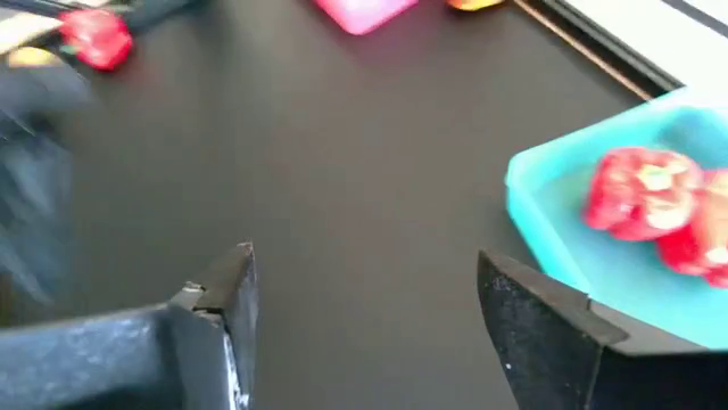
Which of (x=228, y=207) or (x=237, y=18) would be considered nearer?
(x=228, y=207)

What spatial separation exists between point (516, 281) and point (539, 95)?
0.391 m

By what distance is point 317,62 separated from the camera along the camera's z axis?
494 mm

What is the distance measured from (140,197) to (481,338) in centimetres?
41.4

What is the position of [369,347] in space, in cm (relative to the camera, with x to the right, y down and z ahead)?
(0.3, 12.6, 32.8)

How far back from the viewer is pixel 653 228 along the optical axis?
28.1 cm

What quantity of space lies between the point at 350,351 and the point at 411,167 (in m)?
0.194

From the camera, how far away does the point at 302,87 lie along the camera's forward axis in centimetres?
47.9

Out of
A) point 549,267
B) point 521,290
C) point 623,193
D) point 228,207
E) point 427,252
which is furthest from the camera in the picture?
point 228,207

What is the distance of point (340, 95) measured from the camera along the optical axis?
0.462m

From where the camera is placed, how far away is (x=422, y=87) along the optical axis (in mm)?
444

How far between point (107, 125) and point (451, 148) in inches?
18.54

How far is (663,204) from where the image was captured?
0.884 feet

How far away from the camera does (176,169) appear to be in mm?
458

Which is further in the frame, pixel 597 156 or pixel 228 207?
pixel 228 207

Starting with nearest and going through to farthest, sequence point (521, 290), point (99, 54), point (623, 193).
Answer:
point (521, 290) < point (623, 193) < point (99, 54)

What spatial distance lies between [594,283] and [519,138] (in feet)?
0.527

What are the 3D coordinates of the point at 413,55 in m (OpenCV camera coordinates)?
(0.061, -0.190, 0.469)

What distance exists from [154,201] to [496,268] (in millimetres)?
453

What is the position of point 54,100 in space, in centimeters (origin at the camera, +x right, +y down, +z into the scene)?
(-13.7, -4.6, 16.1)

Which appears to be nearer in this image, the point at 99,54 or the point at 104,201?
the point at 104,201

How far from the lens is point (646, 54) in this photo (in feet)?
1.317

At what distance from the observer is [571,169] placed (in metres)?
0.354
